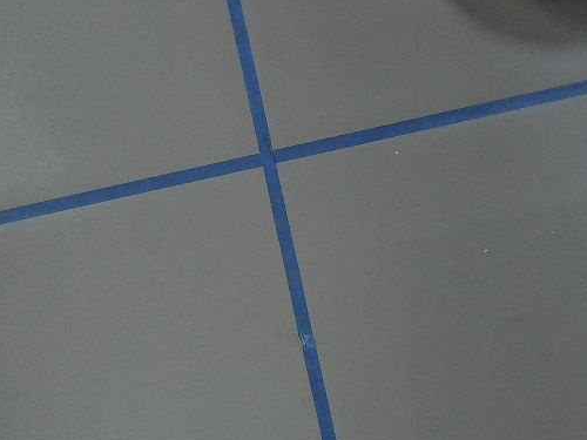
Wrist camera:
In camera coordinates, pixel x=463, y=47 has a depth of 40.5cm.
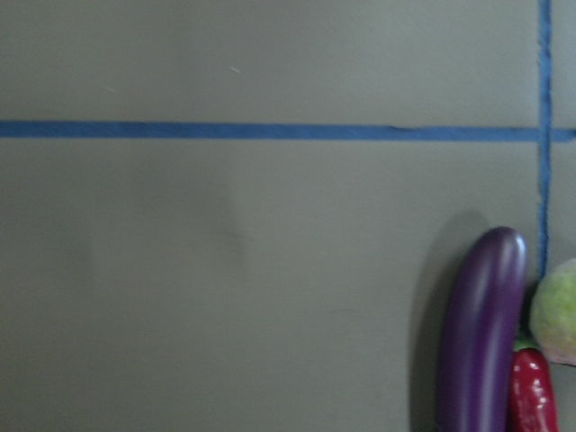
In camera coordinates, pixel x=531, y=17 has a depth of 28.6cm.
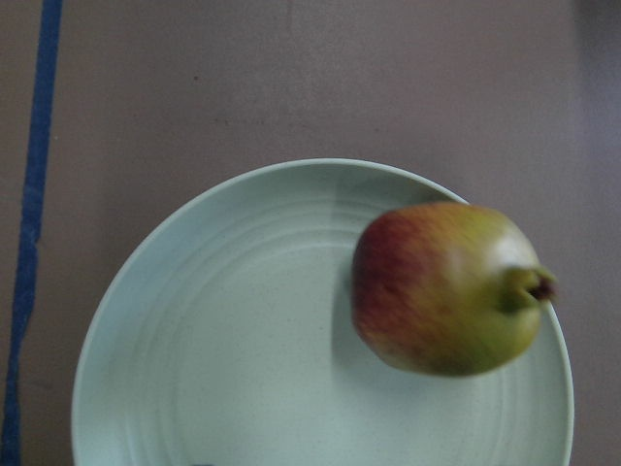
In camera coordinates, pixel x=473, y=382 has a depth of 23.1cm.
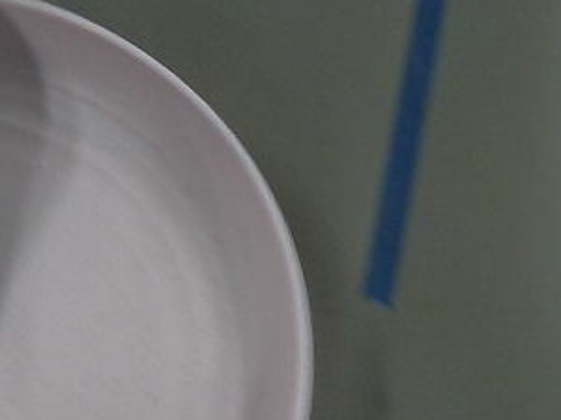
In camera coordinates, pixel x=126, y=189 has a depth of 26.5cm.
